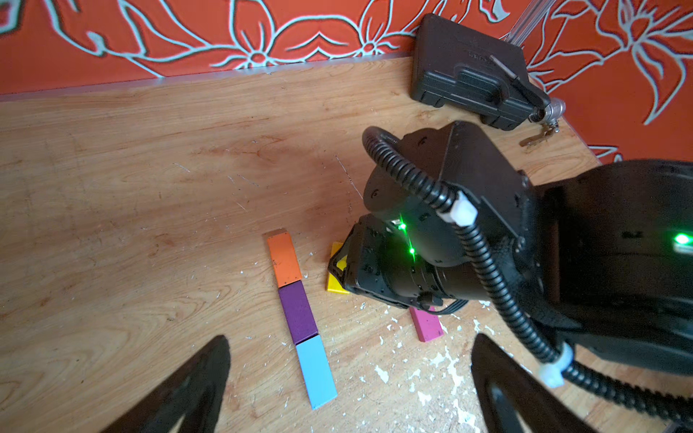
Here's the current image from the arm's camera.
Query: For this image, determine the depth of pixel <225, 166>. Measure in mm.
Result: Approx. 348 mm
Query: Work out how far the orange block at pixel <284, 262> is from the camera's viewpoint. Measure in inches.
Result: Approx. 11.8 in
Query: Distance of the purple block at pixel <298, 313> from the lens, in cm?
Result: Approx. 28.1 cm
